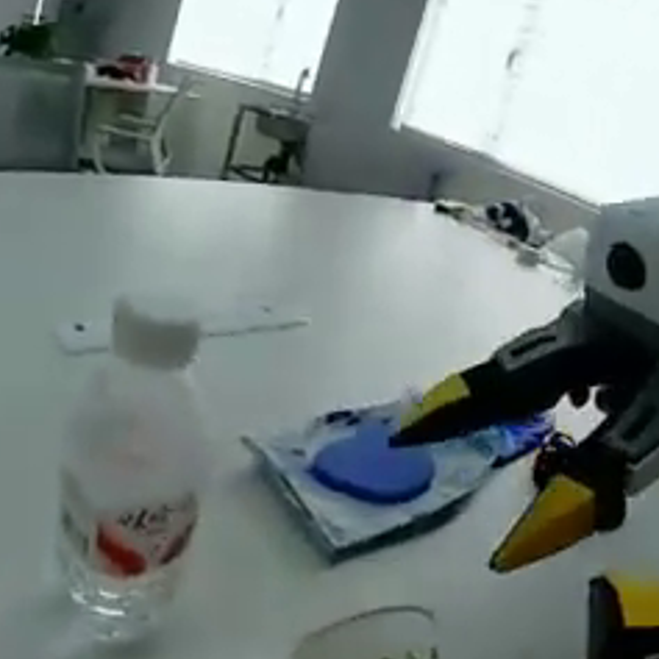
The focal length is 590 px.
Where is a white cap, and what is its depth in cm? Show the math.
Location: (151, 323)
Edge pixels: (112, 332), (198, 332)
Size in the image = 198 - 112 = 86 px
True size ~ 3.0 cm
Depth = focal length * true size / size in the image = 590 * 3.0 / 86 = 20.6 cm
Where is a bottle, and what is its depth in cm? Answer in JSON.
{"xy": [134, 446], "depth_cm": 20.5}
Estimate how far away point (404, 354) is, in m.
0.67
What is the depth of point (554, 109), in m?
2.37
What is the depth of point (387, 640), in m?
0.23
